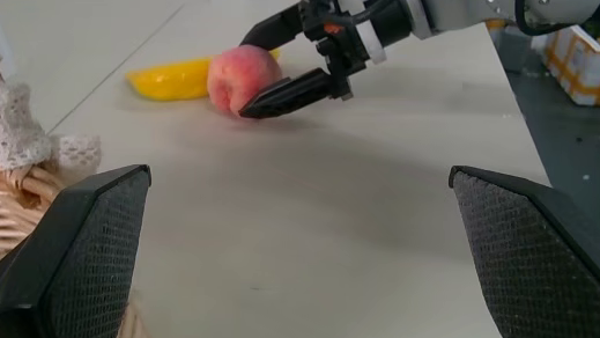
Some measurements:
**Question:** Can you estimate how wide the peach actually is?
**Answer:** Something like 4.4 cm.

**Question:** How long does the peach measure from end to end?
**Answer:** 6.3 cm or so.

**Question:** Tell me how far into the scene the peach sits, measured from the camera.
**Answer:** About 36.5 cm.

